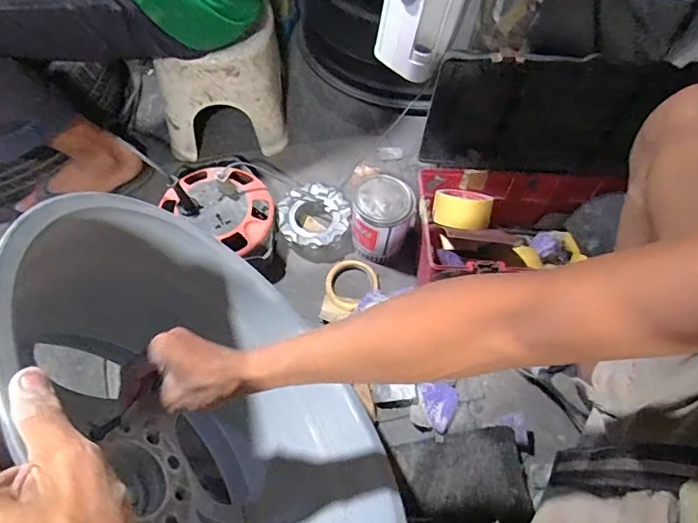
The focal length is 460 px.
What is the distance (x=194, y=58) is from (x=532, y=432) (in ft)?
2.665

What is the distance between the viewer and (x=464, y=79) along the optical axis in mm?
638

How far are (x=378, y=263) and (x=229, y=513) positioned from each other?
46.1 cm

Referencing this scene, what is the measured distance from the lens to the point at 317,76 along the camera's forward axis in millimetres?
1044

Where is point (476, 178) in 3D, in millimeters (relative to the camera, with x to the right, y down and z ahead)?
(216, -140, 779)

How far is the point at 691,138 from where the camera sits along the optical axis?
1.455ft

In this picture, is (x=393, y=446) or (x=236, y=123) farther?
(x=236, y=123)

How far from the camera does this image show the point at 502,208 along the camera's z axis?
2.688 feet

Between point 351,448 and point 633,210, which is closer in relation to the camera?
point 633,210

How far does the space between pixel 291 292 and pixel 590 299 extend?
1.903 ft

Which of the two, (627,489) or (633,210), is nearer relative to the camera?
(627,489)

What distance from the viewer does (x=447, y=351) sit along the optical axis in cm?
37.4

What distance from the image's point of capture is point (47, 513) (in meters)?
0.187

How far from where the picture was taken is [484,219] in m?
0.717

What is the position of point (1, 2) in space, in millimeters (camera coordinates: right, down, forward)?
(-419, -312, 555)

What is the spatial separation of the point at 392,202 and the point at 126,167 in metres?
0.511

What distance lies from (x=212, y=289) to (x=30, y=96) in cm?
40.6

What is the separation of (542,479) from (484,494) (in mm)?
113

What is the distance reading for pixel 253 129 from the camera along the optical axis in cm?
91.2

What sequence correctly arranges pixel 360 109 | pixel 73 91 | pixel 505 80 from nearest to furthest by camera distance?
pixel 505 80
pixel 73 91
pixel 360 109

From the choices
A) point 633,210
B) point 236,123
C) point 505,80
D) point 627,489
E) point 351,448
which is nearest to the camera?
point 627,489

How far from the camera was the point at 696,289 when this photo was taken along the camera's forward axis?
0.833 ft

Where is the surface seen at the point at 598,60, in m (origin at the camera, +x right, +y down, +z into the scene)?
(0.331, -0.266, 0.611)
